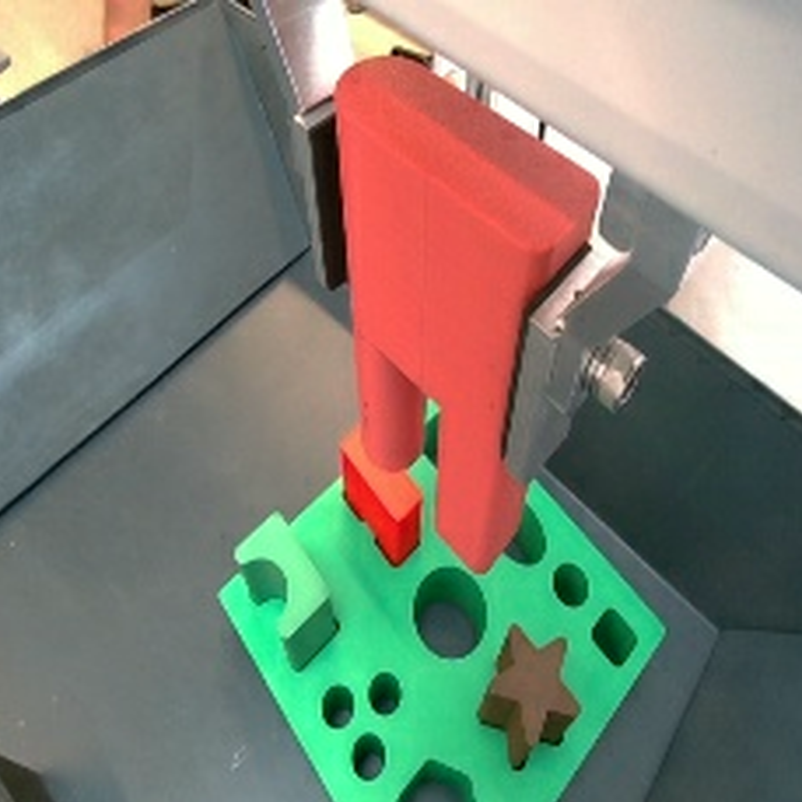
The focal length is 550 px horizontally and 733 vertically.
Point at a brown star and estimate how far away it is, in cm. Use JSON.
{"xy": [527, 698], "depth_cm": 31.7}
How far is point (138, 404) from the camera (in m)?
0.52
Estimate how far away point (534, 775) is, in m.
0.35
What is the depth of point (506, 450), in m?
0.14
